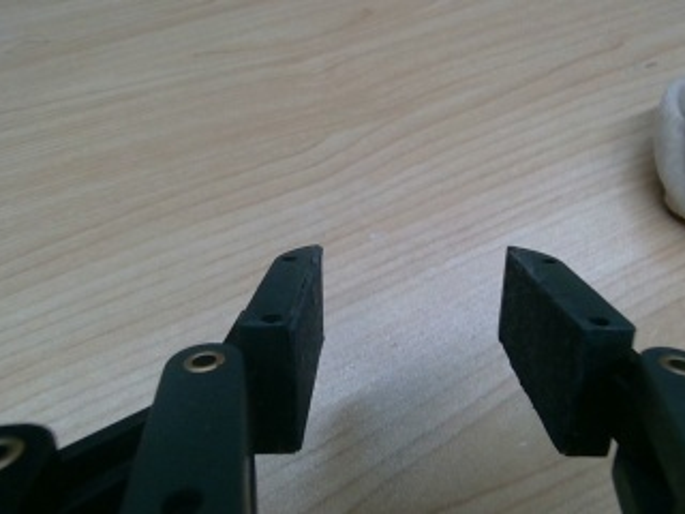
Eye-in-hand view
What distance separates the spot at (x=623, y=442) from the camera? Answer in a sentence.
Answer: The spot at (x=623, y=442) appears at a camera distance of 6.5 cm.
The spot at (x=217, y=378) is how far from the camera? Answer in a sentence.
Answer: In camera coordinates, the spot at (x=217, y=378) has a depth of 6.5 cm.
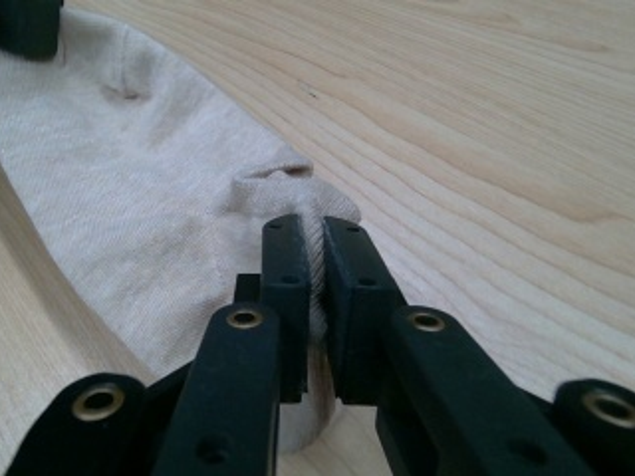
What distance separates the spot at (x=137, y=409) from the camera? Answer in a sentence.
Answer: The spot at (x=137, y=409) appears at a camera distance of 5.6 cm.
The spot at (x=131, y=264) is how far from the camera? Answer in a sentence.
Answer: In camera coordinates, the spot at (x=131, y=264) has a depth of 11.5 cm.
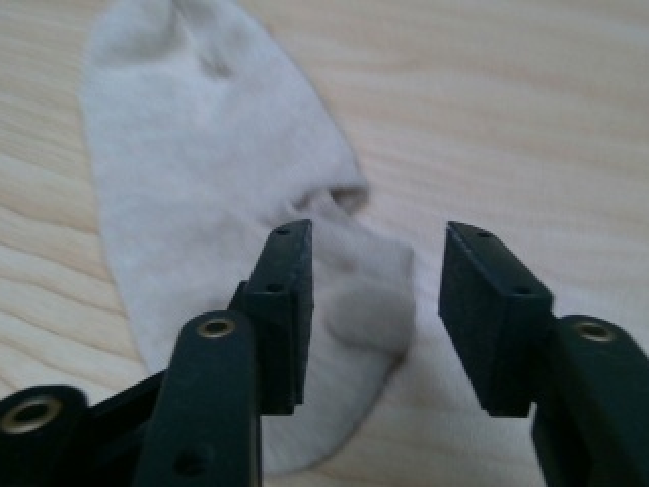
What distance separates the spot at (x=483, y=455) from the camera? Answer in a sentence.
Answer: The spot at (x=483, y=455) appears at a camera distance of 11.0 cm.
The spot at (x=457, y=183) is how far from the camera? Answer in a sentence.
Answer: In camera coordinates, the spot at (x=457, y=183) has a depth of 14.7 cm.
